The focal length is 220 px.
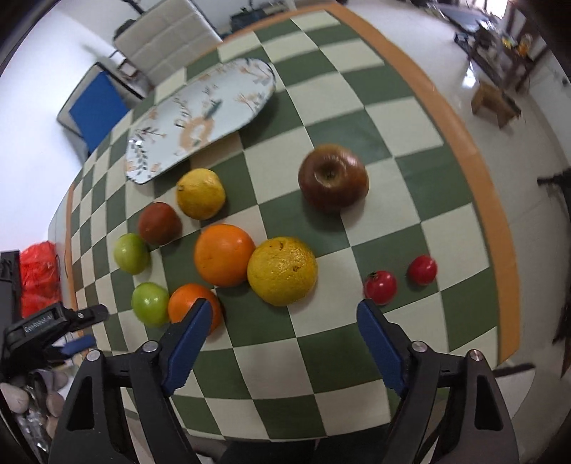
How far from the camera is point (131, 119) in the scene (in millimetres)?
352

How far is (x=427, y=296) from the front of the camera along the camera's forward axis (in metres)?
0.188

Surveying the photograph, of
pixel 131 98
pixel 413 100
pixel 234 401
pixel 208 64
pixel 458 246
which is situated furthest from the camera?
pixel 131 98

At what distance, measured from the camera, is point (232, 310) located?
24.3 centimetres

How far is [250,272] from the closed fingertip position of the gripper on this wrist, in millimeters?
65

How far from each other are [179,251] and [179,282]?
41mm

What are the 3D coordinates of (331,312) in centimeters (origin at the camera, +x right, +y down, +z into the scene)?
(4.9, 7.2, 21.4)

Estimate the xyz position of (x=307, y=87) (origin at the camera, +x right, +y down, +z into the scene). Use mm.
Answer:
(32, -210, 242)

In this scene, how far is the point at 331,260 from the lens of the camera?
0.218 m

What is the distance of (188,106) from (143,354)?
36.2 cm

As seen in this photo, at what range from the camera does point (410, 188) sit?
20.1 centimetres

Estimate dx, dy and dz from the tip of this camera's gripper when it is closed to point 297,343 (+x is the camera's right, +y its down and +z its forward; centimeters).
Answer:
(1.4, 7.2, 9.1)

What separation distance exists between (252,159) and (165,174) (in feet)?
0.488

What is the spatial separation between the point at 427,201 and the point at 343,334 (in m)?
0.167

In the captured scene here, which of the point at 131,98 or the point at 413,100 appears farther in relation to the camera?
the point at 131,98

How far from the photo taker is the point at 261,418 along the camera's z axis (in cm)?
22.1

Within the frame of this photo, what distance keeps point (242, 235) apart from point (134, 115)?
1.422 feet

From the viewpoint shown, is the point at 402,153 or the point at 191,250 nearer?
the point at 402,153

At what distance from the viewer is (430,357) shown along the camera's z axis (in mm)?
61

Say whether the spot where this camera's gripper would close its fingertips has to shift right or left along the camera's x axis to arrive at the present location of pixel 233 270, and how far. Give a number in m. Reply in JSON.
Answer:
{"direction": "left", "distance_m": 0.048}

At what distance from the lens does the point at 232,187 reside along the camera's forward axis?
25.7cm

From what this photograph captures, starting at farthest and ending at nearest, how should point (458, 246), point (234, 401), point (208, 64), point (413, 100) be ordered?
point (208, 64), point (234, 401), point (413, 100), point (458, 246)

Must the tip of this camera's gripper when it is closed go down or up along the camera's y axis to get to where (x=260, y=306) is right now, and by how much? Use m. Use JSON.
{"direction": "down", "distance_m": 0.034}

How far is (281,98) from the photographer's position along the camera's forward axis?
251 millimetres

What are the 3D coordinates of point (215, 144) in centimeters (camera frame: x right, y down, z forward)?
(-9.3, -13.5, 27.1)

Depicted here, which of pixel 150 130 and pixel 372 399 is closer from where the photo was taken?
pixel 372 399

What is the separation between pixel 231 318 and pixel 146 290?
115 millimetres
